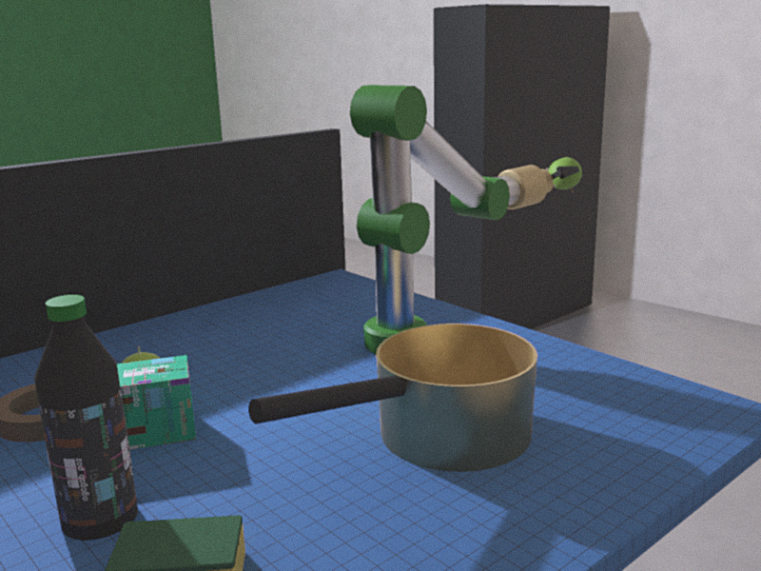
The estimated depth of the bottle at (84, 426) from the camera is 64 centimetres.
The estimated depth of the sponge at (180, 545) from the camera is 60 centimetres.
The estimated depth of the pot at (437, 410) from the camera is 74 centimetres.
